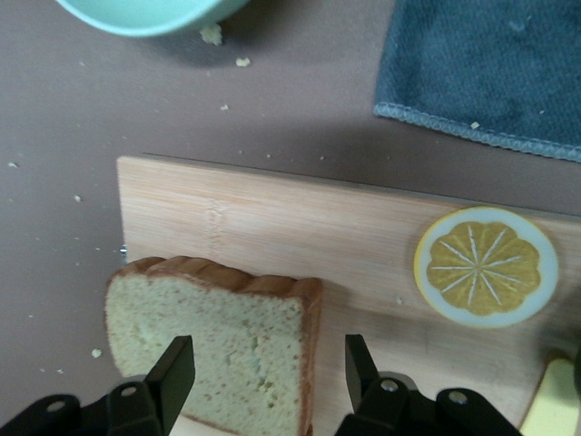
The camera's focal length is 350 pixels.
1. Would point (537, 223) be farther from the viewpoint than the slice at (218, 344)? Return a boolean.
False
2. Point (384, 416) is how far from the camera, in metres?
0.092m
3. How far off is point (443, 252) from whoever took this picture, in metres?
0.162m
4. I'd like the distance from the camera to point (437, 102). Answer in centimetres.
15.5cm
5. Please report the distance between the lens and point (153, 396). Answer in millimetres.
116mm
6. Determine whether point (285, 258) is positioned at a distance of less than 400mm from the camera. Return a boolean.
True
